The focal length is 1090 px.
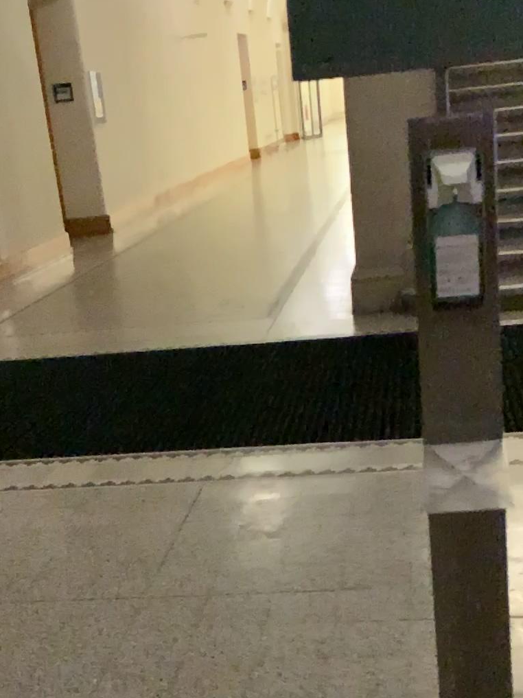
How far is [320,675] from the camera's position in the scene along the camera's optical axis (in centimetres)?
269

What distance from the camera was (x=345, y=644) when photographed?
2.83 meters

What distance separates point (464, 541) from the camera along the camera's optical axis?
5.96 feet

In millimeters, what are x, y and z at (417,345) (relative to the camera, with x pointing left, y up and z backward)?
(-250, 5, -1754)

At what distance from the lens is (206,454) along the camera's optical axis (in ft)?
14.9

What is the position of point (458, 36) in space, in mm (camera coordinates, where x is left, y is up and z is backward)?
(-319, 501, -1813)

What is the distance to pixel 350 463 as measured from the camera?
421 centimetres

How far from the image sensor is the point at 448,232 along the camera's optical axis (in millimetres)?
1617

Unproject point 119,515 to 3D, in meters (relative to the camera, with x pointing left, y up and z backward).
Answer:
(0.52, -0.61, -3.93)

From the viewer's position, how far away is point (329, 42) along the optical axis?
1859mm

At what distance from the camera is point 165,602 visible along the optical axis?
319cm

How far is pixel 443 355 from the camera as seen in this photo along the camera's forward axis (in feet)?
5.76
